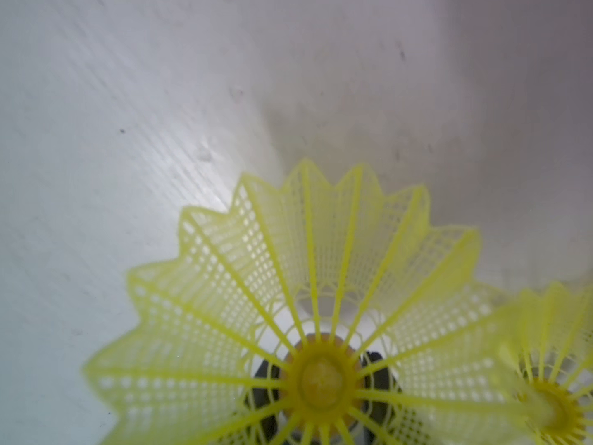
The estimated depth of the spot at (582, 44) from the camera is 6.2 cm.
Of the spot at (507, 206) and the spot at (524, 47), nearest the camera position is the spot at (524, 47).
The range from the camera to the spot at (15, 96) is 7.5 cm.
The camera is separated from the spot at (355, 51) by 6.6 cm.
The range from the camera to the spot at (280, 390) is 8.7 cm.
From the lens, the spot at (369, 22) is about 6.3 cm away.
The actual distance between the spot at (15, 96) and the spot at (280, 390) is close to 10.1 cm.
